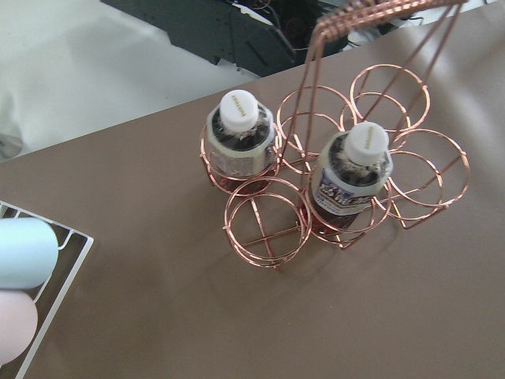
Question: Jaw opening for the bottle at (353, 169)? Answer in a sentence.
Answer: A grasp on the bottle at (353, 169) requires a jaw opening of about 6 centimeters.

